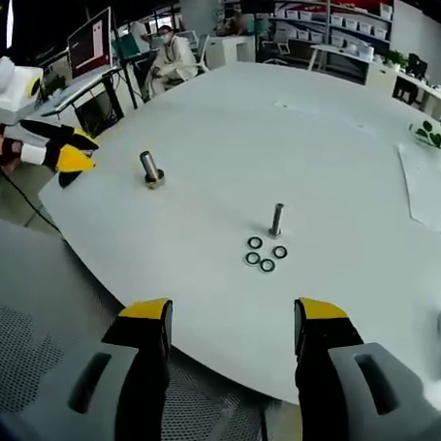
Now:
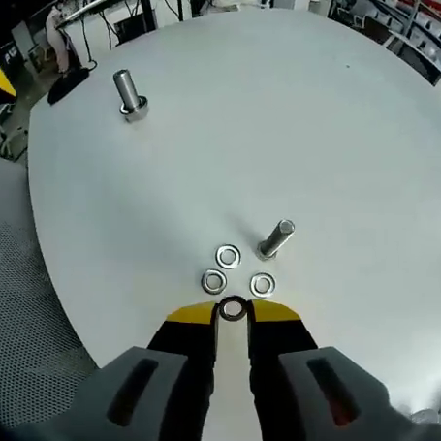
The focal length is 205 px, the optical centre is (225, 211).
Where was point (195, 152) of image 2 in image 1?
[211, 196]
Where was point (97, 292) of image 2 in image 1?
[176, 298]
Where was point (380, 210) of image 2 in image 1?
[333, 191]
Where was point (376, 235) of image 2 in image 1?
[336, 205]
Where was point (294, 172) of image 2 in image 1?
[272, 189]
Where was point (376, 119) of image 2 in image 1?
[314, 137]
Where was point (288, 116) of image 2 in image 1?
[257, 159]
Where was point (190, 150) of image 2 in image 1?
[207, 196]
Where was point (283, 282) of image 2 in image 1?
[293, 248]
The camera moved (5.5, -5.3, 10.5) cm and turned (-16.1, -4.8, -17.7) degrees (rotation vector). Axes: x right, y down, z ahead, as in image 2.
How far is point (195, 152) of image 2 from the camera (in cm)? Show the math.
Match in image 1: (211, 196)
Lens distortion: small
Without the rotation = (211, 196) rotated by (16.1, 4.8, 17.7) degrees = (243, 135)
Disparity in x = 243 - 195 = 48 px
Pixels from centre = 243 - 225 = 18 px
Depth = (focal length * move right - pixels from centre * move ahead) / disparity = (205 * 5.5 - 18 * 10.5) / 48 = (1127.5 - 189) / 48 = 938.5 / 48 = 19.6 cm
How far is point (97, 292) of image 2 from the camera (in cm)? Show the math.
Match in image 1: (176, 298)
Lens distortion: too large to triangulate
Depth by eye ~ 14.4 cm
